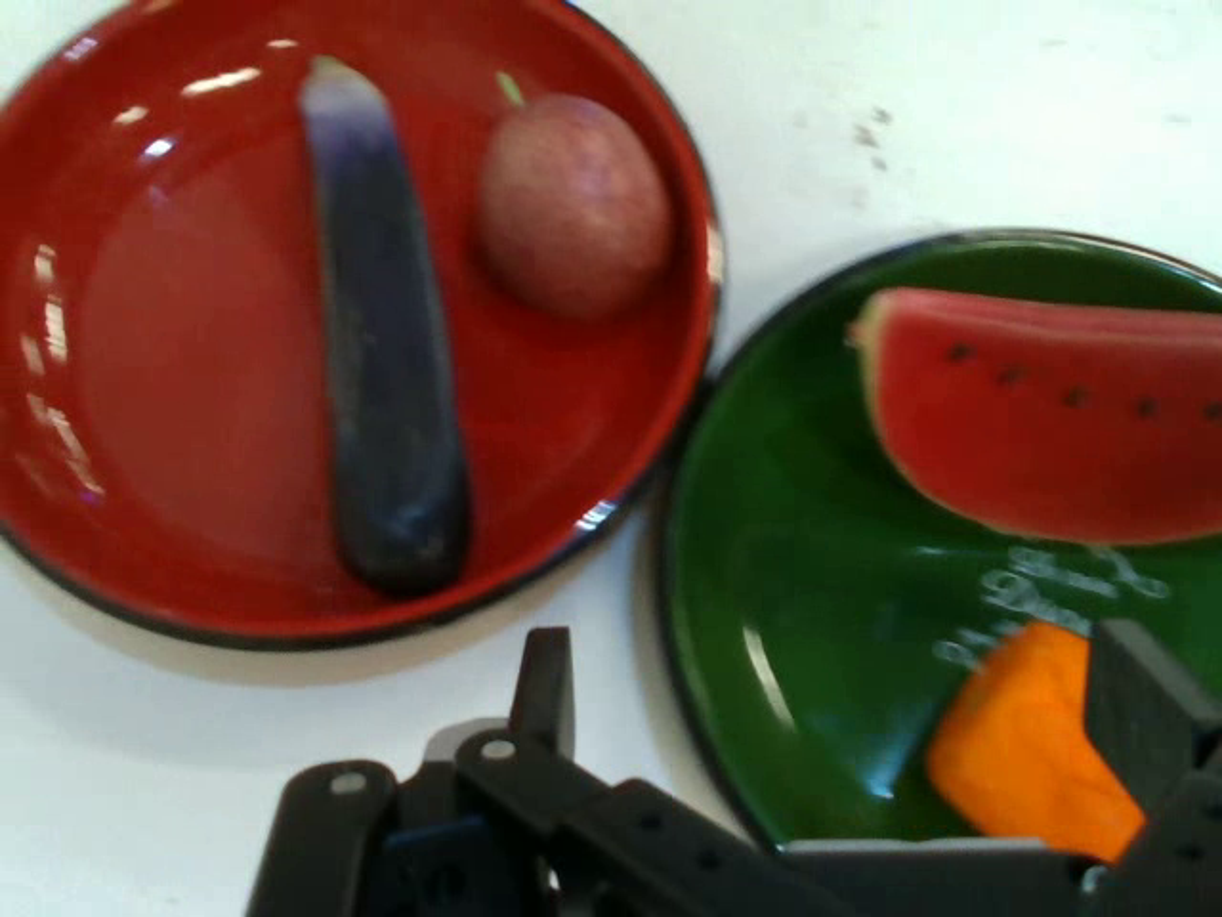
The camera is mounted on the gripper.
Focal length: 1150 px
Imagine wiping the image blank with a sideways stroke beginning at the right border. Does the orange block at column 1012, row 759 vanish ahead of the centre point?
yes
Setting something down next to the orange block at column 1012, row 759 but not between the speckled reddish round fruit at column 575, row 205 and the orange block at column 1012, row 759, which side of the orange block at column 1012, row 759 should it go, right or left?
right
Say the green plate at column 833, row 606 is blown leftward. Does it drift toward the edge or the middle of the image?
the middle
